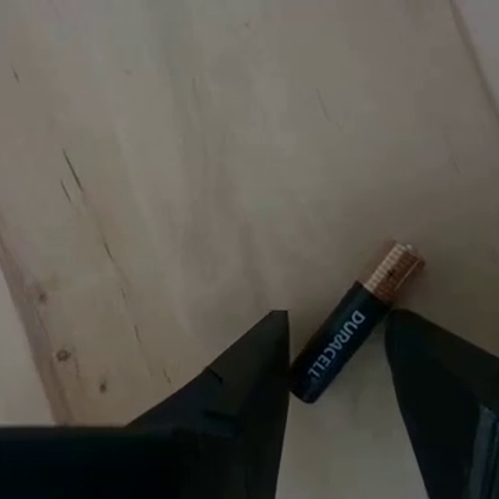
Which horizontal and vertical shift centers the end effector on the Duracell battery? A rough figure will do.
Just 0.00m to the right and 0.01m up.
